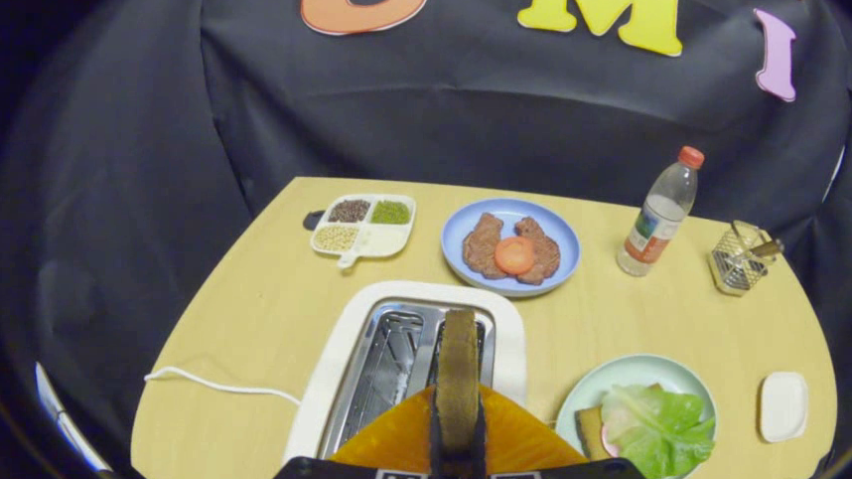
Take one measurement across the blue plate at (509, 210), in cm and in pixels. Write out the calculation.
Actual size ≈ 20.6 cm
Edges: (445, 224), (575, 269)
Size in the image = √((575 - 445)² + (269 - 224)²) = 138 px
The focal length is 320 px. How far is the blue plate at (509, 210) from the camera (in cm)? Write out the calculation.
Distance from the camera = focal length · actual size / size in the image = 320 · 20.6 / 138 = 47.8 cm
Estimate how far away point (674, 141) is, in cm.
58.0
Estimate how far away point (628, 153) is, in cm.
62.4
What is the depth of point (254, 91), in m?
0.520
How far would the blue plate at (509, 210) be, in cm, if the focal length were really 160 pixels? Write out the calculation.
Distance from the camera = focal length · actual size / size in the image = 160 · 20.6 / 138 = 23.9 cm
